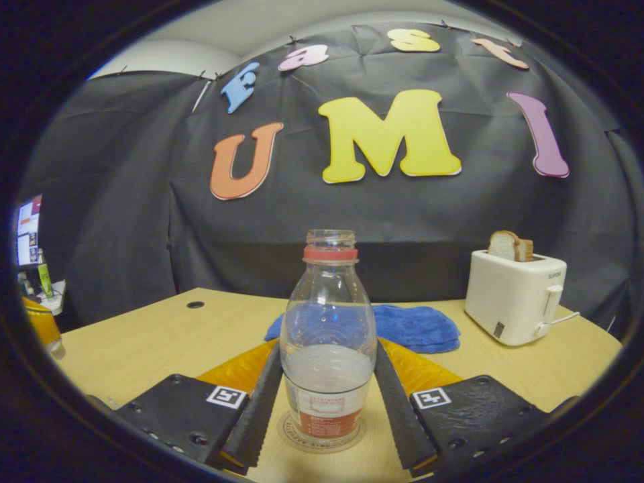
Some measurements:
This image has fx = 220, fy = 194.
[INFO] depth order the spot at pixel 372,226 vs the blue folded towel at 418,327 - farther: The spot at pixel 372,226.
[INFO] farther item, the spot at pixel 178,135 vs the spot at pixel 438,192: The spot at pixel 178,135.
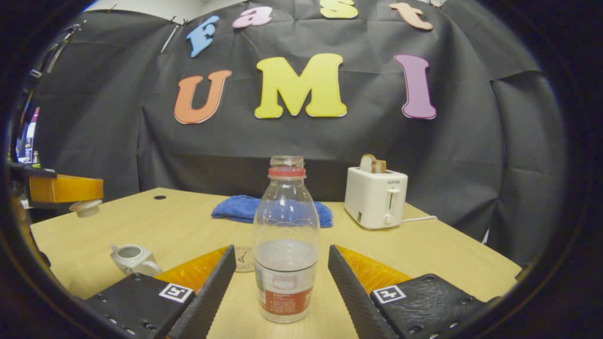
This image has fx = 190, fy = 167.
[INFO] depth order the spot at pixel 404,50 vs the spot at pixel 222,68 - farther: The spot at pixel 222,68.
[INFO] farther item, the spot at pixel 133,165 vs the spot at pixel 404,107: The spot at pixel 133,165.
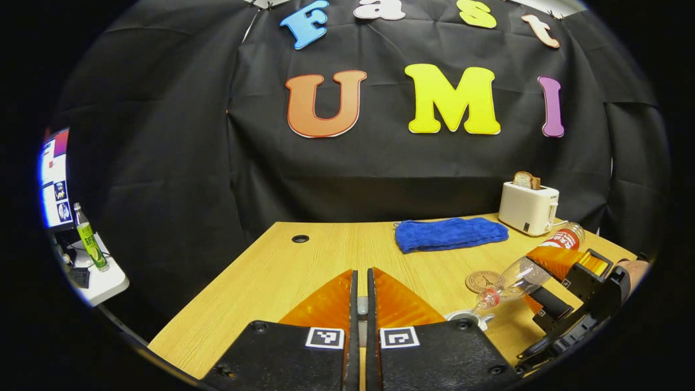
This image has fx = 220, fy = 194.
[INFO] depth order the wooden table at 261,286 vs the spot at pixel 275,47 - farther: The spot at pixel 275,47.
[INFO] farther item, the spot at pixel 475,274 vs the spot at pixel 459,49: The spot at pixel 459,49.
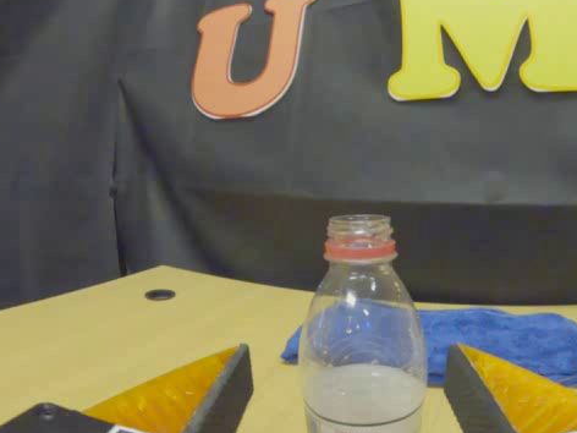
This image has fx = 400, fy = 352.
[INFO] depth order the folded blue cloth at 511,344 vs the worktop at 155,338 - farther: The worktop.
[INFO] farther item, the spot at pixel 256,418 vs the spot at pixel 54,34: The spot at pixel 54,34.
